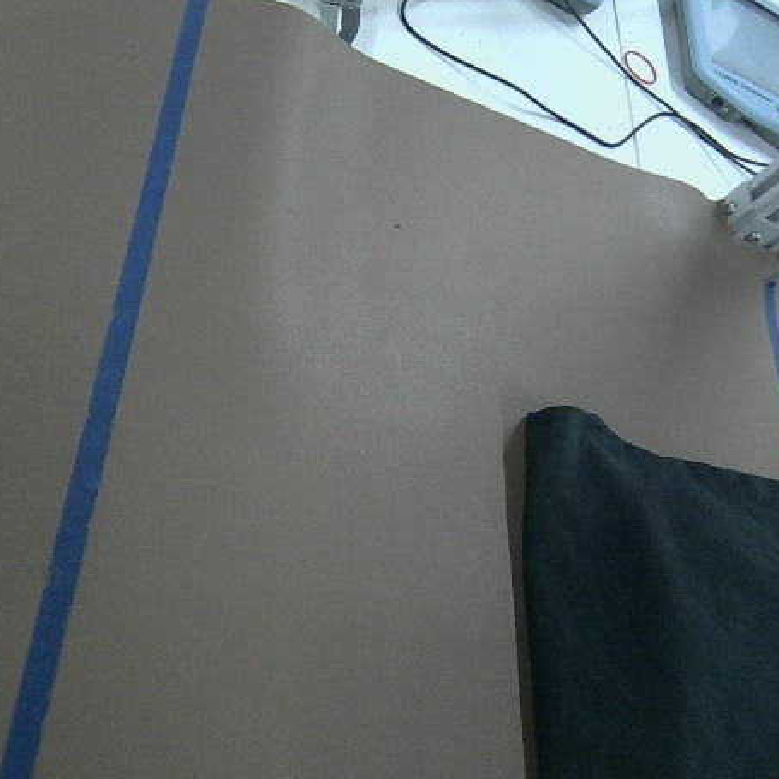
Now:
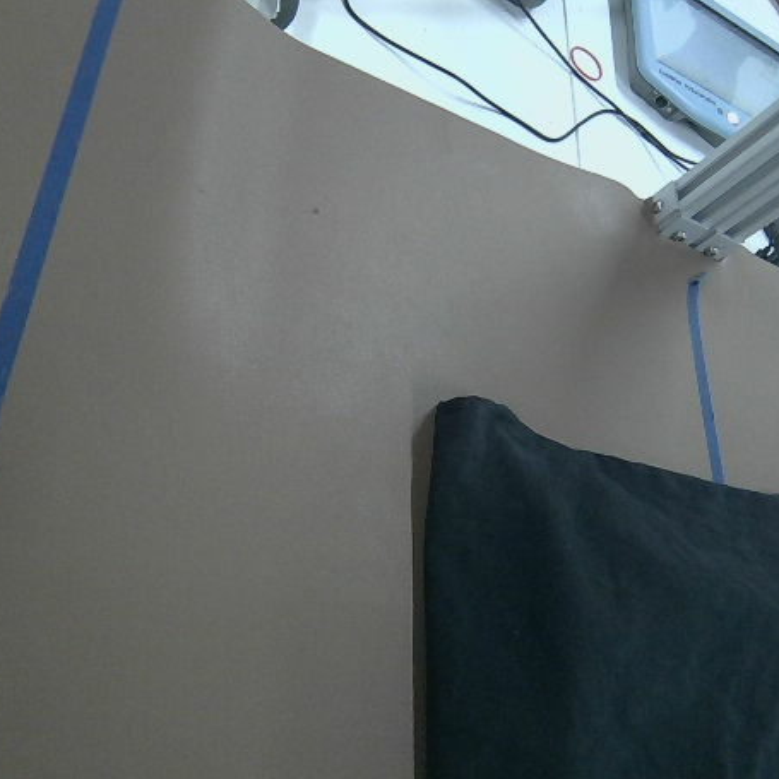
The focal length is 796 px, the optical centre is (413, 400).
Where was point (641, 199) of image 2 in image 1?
[712, 201]
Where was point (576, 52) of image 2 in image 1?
[629, 56]
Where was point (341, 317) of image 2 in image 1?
[428, 331]
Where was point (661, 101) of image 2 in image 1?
[718, 102]
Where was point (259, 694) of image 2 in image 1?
[372, 711]
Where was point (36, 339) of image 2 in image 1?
[142, 363]
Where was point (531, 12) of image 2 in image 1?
[584, 19]
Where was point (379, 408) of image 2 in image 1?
[470, 420]
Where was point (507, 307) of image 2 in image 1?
[588, 315]
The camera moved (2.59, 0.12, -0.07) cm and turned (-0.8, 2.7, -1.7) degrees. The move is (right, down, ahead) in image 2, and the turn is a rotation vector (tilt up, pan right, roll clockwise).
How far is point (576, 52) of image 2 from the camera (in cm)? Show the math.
In image 1: (629, 56)
Lens distortion: small
Corrected for the turn = (629, 56) rotated by (0.8, -2.7, 1.7) degrees = (601, 53)
Shift in x = 601 - 576 = 25 px
Pixels from centre = 601 - 413 = 188 px
Depth = (focal length * move right - pixels from centre * move ahead) / shift = (796 * 2.59 - 188 * (-0.07)) / 25 = (2061.64 - (-13.16)) / 25 = 2074.8 / 25 = 83.0 cm
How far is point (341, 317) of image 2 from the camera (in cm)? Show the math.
In image 1: (428, 331)
Lens distortion: small
Corrected for the turn = (428, 331) rotated by (0.8, -2.7, 1.7) degrees = (393, 320)
Shift in x = 393 - 341 = 52 px
Pixels from centre = 393 - 413 = -20 px
Depth = (focal length * move right - pixels from centre * move ahead) / shift = (796 * 2.59 - (-20) * (-0.07)) / 52 = (2061.64 - 1.4) / 52 = 2060.24 / 52 = 39.6 cm
